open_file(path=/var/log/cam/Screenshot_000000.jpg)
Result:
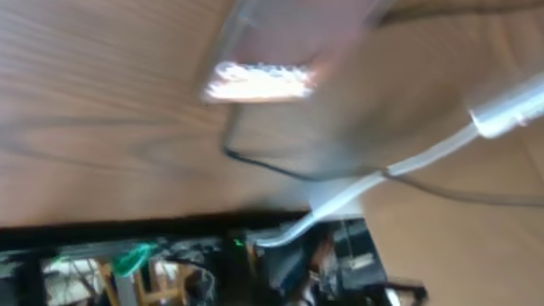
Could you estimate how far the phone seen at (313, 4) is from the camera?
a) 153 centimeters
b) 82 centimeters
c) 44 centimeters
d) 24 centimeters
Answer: d)
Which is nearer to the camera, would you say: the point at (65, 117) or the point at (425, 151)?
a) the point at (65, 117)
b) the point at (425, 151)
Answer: a)
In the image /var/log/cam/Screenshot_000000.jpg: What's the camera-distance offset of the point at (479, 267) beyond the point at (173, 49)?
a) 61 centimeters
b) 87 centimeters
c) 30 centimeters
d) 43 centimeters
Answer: a)
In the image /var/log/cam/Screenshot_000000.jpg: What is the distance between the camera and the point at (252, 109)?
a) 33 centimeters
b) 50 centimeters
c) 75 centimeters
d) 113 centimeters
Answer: a)
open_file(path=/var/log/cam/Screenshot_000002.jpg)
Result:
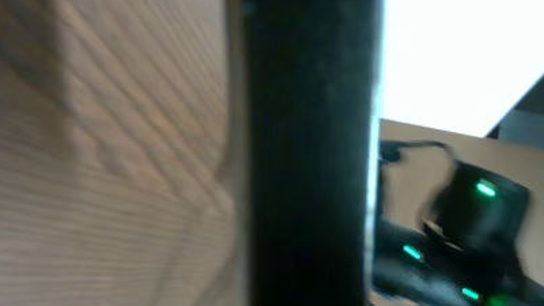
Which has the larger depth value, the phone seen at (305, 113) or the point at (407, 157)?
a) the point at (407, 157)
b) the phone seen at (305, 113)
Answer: a)
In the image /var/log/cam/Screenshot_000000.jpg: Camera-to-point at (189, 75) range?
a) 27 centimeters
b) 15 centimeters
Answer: a)
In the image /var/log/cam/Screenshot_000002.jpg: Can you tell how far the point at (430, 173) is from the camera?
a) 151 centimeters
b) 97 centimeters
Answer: b)
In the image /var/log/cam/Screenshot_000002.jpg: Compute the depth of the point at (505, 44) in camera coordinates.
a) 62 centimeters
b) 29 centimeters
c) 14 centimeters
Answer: a)
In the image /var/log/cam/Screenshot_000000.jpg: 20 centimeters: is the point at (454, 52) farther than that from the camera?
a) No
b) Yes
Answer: b)
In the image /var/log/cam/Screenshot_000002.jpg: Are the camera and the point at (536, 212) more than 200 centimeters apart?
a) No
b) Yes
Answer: a)
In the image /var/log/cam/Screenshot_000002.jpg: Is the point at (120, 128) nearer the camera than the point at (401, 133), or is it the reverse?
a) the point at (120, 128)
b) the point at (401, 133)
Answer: a)
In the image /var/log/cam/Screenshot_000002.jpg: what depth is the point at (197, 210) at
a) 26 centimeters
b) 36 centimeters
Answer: b)
